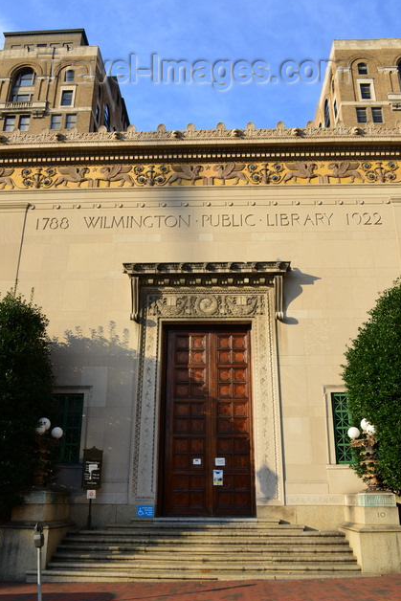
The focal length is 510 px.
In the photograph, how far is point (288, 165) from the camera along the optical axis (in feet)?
54.9

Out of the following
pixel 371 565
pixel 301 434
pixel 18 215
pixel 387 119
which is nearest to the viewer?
pixel 371 565

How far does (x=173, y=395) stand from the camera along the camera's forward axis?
1456 cm

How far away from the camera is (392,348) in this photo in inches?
468

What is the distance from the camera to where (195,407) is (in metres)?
14.5

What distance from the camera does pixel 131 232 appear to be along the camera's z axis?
16.1 metres

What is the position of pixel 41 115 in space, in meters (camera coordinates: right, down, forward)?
(-14.74, -17.17, 47.99)

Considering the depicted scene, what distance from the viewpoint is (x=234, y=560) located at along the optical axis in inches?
433

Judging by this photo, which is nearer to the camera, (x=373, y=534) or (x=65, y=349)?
(x=373, y=534)

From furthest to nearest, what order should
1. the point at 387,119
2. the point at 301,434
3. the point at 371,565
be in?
the point at 387,119 > the point at 301,434 > the point at 371,565

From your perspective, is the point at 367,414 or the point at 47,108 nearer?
the point at 367,414

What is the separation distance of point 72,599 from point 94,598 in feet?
1.20

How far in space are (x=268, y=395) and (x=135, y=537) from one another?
492 cm

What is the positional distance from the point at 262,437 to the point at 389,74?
43.6 meters

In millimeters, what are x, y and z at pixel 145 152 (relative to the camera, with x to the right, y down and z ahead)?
(-1783, -4832, 16870)

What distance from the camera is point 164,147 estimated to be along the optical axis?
1672cm

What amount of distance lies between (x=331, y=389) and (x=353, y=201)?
20.1 feet

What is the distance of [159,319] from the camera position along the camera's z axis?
14.9 metres

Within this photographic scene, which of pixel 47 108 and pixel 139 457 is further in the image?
pixel 47 108

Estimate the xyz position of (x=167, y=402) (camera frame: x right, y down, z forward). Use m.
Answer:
(-0.92, 2.88, 14.49)

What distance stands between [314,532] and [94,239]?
10.3 meters

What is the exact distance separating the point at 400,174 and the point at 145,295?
9058 mm

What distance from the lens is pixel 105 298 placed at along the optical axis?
15.3 metres
